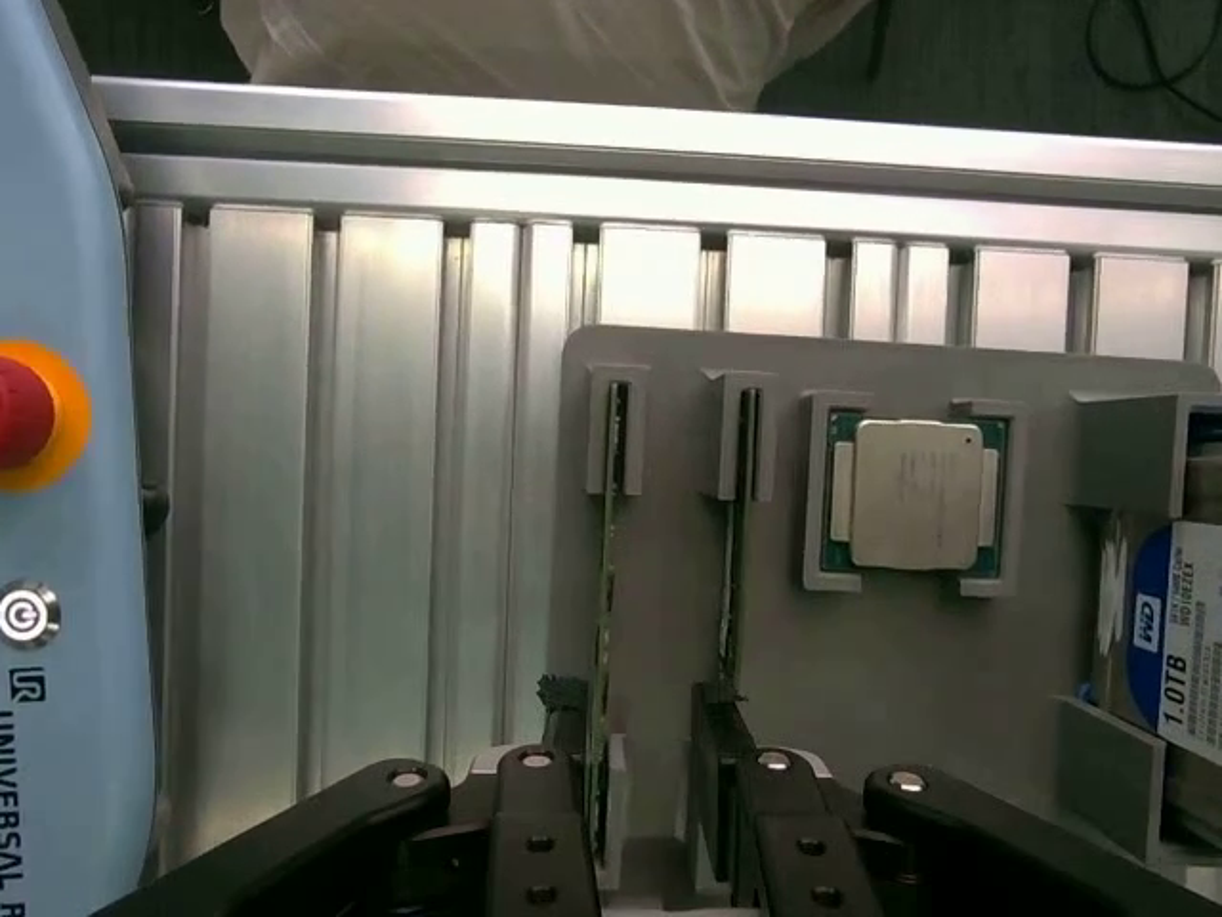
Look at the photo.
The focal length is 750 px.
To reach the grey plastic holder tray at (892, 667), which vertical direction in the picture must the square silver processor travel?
Down
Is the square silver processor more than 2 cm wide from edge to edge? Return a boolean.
True
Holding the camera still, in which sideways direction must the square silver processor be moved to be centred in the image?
Left
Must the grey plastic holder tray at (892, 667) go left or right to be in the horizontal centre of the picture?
Left
